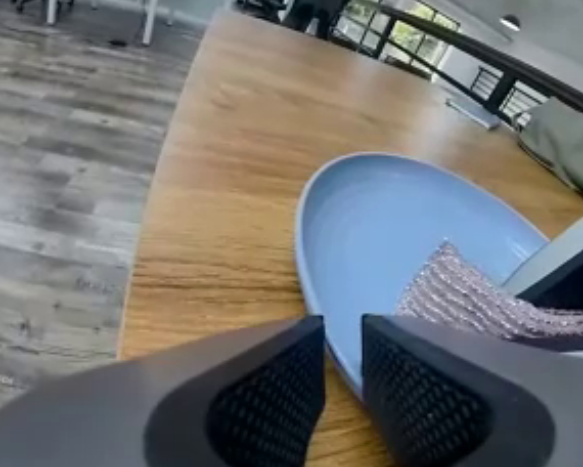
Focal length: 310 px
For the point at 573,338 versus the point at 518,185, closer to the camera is the point at 573,338.
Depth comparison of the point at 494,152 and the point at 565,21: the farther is the point at 565,21.
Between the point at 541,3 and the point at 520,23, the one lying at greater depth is the point at 520,23.
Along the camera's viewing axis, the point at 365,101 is 45.6cm out.
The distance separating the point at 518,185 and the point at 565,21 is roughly 700.3cm.
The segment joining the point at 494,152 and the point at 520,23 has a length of 698.2cm.
